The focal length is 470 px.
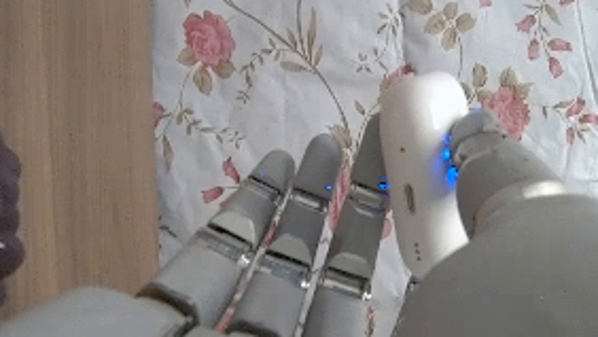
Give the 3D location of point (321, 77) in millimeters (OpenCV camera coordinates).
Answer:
(27, -84, 508)

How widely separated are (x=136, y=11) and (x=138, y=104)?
75mm

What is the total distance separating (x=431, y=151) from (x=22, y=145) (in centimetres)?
26.3

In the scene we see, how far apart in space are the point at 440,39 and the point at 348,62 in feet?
0.318

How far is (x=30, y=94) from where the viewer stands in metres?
0.321

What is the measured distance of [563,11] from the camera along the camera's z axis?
0.487m

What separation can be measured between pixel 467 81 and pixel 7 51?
0.389 m

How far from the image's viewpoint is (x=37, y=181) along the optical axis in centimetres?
32.3

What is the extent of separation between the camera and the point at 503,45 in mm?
492

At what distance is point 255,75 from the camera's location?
0.512 meters

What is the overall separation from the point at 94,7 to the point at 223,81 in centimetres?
13.9

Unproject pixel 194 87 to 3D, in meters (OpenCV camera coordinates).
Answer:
(-0.100, -0.070, 0.516)

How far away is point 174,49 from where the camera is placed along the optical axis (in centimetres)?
51.3

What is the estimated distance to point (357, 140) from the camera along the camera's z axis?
0.511 metres

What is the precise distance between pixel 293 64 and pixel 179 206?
0.595 ft

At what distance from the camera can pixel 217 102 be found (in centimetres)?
51.6

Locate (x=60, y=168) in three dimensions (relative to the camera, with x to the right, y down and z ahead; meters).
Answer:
(-0.154, 0.004, 0.346)

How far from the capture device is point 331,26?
0.504 m
